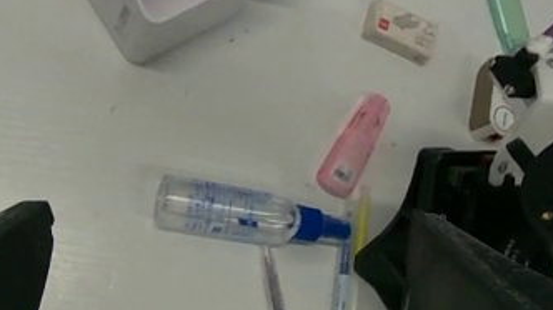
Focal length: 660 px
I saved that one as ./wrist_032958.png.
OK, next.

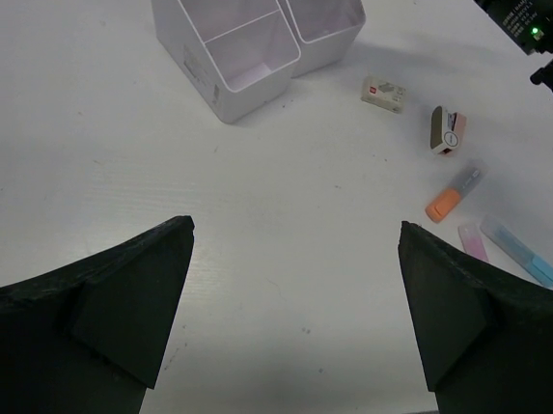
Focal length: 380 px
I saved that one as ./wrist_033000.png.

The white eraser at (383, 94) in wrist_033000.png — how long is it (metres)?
0.057
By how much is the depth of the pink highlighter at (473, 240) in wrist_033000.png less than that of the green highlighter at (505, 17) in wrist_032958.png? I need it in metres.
0.074
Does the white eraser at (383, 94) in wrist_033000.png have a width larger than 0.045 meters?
no
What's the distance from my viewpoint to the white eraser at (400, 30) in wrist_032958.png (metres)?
0.496
